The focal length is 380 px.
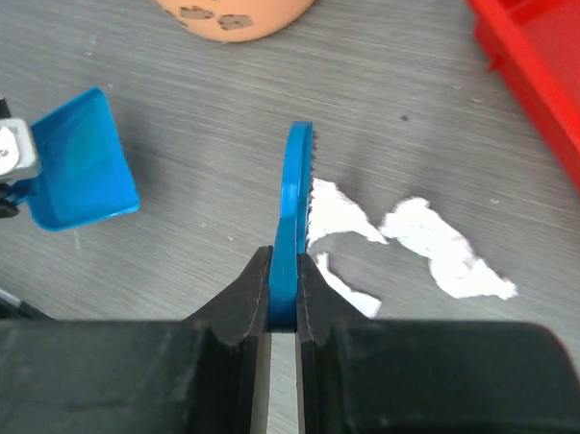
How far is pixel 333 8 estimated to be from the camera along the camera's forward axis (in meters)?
0.369

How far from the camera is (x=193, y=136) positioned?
0.407 metres

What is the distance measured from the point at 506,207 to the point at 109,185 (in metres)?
0.373

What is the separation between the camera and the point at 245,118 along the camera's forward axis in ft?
1.282

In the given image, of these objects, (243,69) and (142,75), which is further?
(142,75)

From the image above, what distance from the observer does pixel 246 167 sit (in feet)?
1.271

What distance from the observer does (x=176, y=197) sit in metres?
0.409

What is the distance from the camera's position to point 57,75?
18.35 inches

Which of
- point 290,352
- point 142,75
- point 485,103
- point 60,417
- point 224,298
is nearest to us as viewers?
point 60,417

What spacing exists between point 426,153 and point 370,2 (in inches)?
6.23

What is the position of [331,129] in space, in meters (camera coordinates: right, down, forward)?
(0.040, -0.085, 0.365)

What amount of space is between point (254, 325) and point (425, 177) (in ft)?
0.974

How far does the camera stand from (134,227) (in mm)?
423

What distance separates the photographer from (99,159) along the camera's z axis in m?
0.377

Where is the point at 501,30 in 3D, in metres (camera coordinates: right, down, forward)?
(0.146, -0.129, 0.256)

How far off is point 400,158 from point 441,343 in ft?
1.084

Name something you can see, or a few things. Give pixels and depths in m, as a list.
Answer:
- brush (294, 184): 0.164 m
- scrap (339, 209): 0.342 m

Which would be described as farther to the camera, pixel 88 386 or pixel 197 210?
pixel 197 210
